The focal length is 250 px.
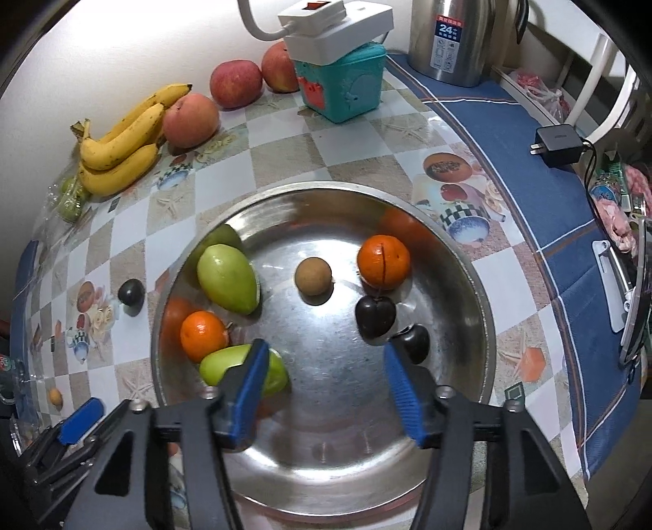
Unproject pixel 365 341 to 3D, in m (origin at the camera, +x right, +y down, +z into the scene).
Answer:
(0.028, 0.042, 0.169)

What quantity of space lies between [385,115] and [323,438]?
0.320 metres

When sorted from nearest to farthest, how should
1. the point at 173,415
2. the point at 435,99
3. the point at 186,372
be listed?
the point at 173,415 → the point at 186,372 → the point at 435,99

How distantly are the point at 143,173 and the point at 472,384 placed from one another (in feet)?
1.362

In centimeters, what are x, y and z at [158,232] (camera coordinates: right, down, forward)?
(-17.3, -5.0, 21.5)

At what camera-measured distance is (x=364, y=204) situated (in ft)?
0.561

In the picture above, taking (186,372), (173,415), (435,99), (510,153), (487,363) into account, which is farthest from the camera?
(435,99)

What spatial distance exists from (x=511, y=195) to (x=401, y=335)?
19.1 centimetres

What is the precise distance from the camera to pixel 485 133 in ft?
0.716

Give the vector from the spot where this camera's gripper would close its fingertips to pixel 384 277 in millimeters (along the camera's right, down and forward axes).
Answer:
(37, -38, 25)

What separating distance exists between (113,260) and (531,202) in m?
0.469

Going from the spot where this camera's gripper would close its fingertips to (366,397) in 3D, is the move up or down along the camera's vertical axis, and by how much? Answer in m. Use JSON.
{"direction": "down", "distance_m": 0.044}

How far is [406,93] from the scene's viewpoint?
24.8cm

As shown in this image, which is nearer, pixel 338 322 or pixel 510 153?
pixel 338 322

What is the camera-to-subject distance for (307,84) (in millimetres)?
206

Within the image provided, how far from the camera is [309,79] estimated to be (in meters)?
0.197

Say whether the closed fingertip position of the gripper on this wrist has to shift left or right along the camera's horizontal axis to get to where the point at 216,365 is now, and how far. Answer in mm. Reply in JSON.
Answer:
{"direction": "left", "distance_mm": 67}

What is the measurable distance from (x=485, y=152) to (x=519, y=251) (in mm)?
122

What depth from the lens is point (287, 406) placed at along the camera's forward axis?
0.526ft

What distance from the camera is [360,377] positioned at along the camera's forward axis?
0.162 m

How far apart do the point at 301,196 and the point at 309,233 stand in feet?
0.099

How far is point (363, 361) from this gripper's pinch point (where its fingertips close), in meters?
0.048

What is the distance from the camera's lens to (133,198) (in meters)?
0.238

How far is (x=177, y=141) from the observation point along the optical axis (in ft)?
0.744

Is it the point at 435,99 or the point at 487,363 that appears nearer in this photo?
the point at 487,363

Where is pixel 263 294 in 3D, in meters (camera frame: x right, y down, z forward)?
(-0.047, 0.011, 0.186)
